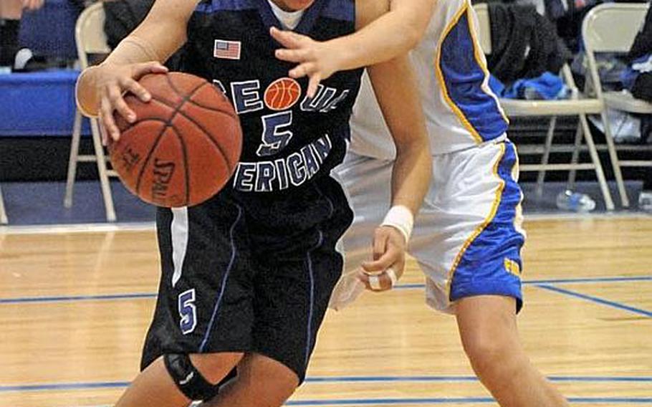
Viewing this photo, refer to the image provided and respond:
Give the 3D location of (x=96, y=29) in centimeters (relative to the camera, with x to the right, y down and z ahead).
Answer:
(-121, -92, 1246)

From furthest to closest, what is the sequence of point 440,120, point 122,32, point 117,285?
point 122,32 > point 117,285 > point 440,120

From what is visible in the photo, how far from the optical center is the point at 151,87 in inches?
167

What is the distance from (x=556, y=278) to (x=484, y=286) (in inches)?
189

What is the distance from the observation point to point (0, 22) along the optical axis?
574 inches

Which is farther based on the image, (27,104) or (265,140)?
(27,104)

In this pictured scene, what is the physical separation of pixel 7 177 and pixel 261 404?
10118 mm

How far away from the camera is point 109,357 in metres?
7.46

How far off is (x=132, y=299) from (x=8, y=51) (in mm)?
5815

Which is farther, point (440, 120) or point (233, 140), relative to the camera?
point (440, 120)

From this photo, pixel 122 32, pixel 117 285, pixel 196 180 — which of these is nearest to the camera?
pixel 196 180

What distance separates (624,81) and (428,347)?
6.21m

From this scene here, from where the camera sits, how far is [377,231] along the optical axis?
4.74m

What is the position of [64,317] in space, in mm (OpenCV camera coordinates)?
(-942, 410, 8514)

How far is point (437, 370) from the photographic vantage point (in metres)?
7.19

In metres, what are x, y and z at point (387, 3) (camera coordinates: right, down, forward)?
(0.13, -0.42, 4.93)

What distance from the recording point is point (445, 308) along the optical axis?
5.51 meters

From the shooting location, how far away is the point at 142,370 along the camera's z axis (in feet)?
15.8

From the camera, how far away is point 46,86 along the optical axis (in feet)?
43.3

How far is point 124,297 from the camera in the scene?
9144 mm

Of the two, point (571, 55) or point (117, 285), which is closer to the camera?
point (117, 285)

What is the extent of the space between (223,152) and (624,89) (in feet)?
32.2

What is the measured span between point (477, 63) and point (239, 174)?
951 millimetres
